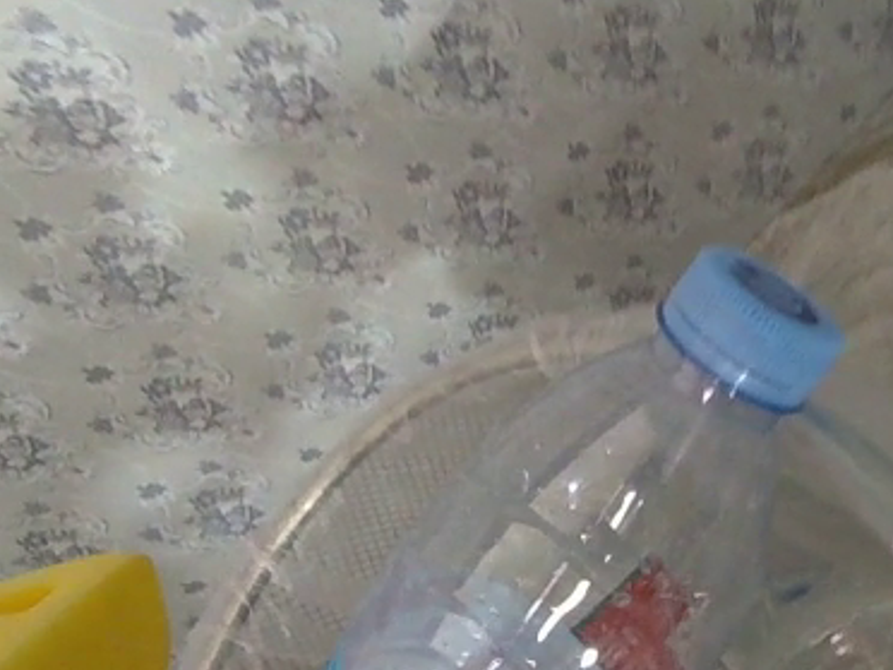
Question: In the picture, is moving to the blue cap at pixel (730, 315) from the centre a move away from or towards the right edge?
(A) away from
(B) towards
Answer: (B) towards

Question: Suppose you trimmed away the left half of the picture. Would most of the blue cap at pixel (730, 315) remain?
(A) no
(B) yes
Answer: (B) yes

